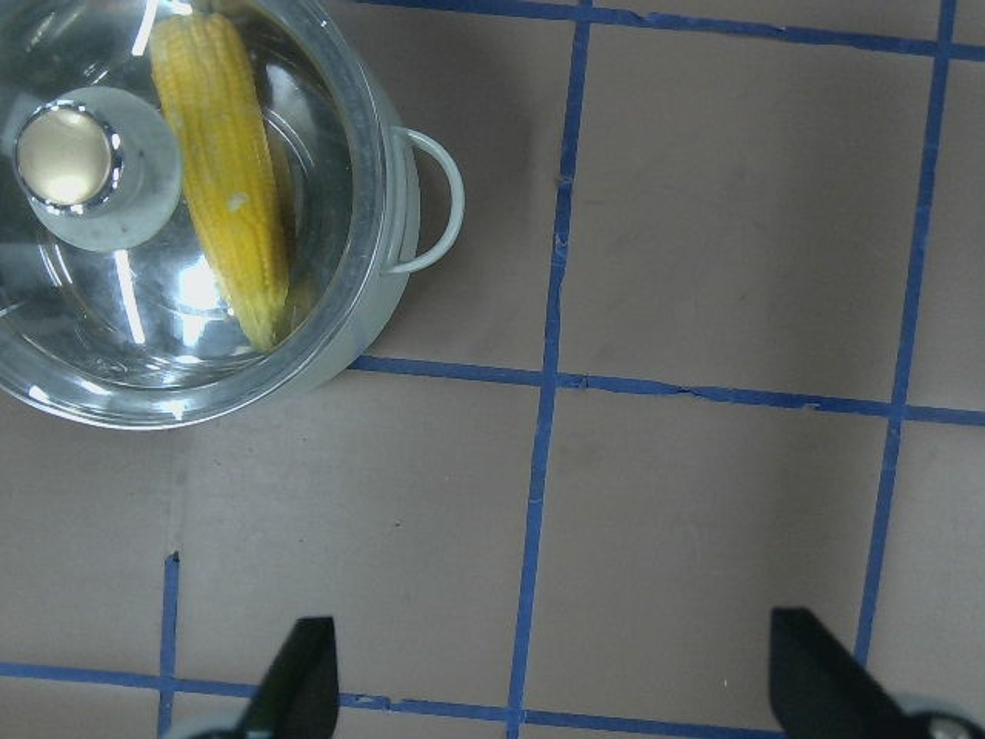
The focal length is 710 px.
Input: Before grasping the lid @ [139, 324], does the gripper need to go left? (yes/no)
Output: Yes
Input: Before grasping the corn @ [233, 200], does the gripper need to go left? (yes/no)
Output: Yes
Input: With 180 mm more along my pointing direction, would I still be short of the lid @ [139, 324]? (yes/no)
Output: Yes
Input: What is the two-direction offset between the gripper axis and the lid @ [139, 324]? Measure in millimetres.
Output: Left 213 mm and up 61 mm
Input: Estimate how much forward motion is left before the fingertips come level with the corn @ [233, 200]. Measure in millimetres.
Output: Approx. 234 mm
